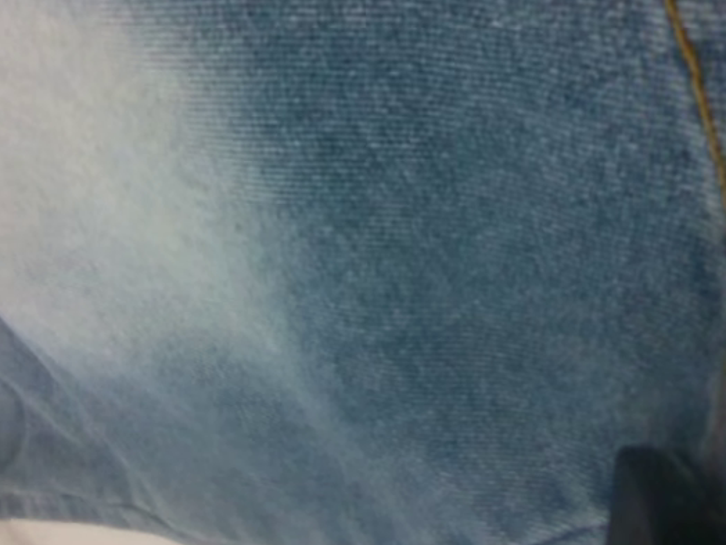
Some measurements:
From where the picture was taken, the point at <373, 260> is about 12.9 centimetres away.
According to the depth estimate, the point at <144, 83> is 13.5 centimetres from the camera.
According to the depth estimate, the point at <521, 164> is 11.0 centimetres from the camera.
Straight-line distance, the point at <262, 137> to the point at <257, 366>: 6.0 centimetres.
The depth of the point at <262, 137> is 12.5 centimetres.
